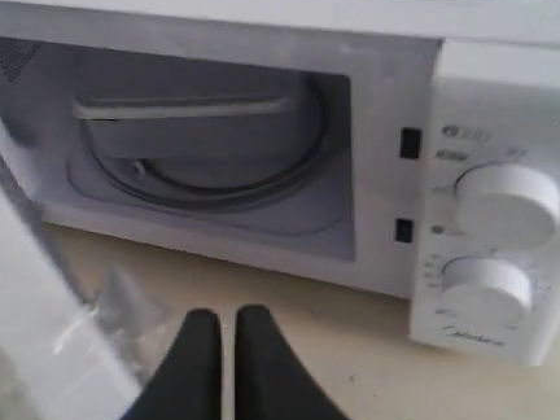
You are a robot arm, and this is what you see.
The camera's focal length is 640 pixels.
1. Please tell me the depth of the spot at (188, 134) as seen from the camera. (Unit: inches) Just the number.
19.6
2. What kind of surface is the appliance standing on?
A light tan or beige surface
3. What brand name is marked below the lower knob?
Midea
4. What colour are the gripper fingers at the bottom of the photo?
Black
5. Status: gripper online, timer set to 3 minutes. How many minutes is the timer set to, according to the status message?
The timer is set to 3 minutes.
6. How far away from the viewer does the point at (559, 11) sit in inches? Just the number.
11.2
